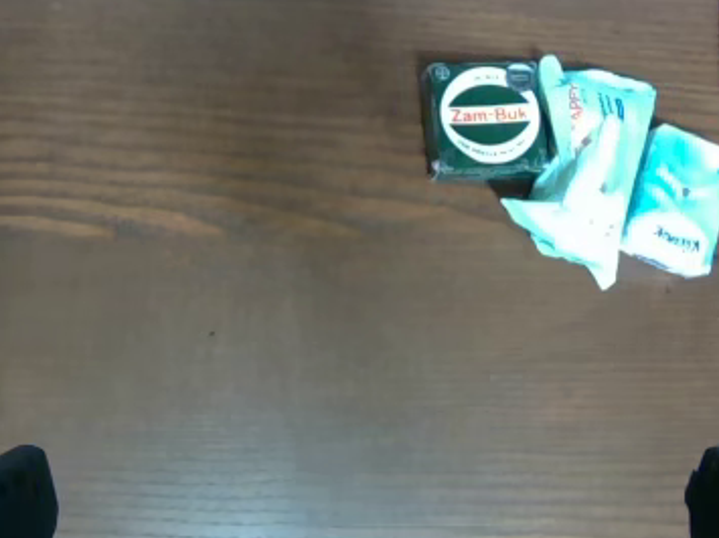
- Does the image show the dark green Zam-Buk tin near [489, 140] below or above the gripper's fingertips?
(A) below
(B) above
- B
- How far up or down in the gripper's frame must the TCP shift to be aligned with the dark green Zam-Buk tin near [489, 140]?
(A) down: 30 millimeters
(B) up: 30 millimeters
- A
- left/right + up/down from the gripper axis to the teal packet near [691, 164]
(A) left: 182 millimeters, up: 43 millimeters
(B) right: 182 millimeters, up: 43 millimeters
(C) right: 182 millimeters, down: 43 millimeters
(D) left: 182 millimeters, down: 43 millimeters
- C
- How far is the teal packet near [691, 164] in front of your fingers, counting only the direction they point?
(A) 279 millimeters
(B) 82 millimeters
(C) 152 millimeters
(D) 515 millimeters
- A
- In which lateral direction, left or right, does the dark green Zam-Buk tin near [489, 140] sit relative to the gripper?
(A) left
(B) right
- B
